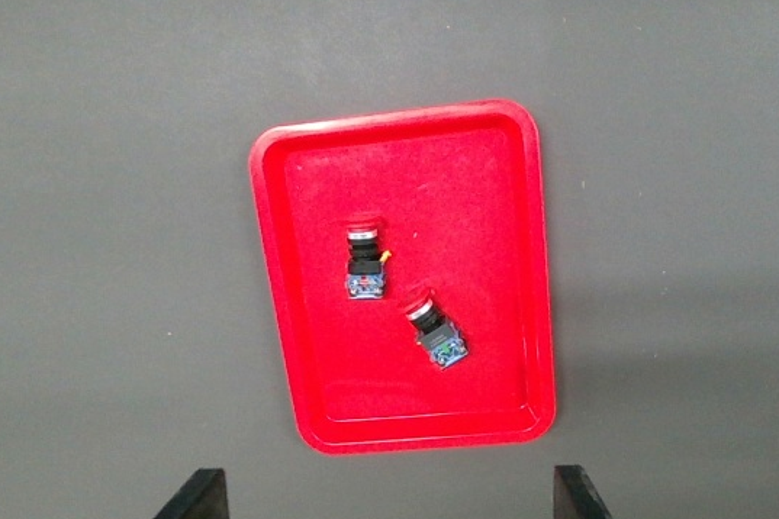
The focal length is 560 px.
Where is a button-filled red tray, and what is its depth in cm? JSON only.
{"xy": [351, 358], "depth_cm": 58.9}
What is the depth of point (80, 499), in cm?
65.6
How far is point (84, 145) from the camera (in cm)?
55.3
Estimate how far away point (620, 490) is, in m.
0.61
